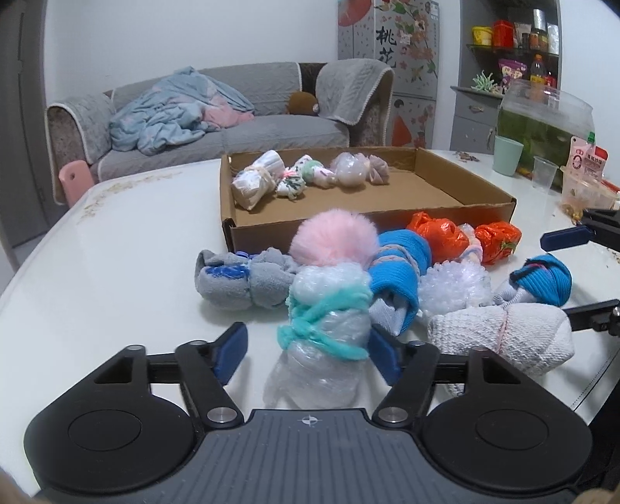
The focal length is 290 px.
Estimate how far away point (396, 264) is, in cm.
17.8
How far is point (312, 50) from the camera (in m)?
1.521
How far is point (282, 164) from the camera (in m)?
0.360
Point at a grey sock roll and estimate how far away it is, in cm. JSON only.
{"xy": [240, 279], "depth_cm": 19.0}
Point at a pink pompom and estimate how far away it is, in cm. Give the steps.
Position in the image: (335, 237)
Endpoints: (294, 235), (377, 240)
Size in the image = √((377 - 294)² + (240 - 235)²) = 83 px
True size ≈ 5.7 cm
Depth = focal length × true size / size in the image = 290 × 5.7 / 83 = 19.9 cm
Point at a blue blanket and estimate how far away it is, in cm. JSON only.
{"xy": [174, 116], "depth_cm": 107.0}
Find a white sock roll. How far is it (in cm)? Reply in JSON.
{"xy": [500, 337], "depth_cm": 13.5}
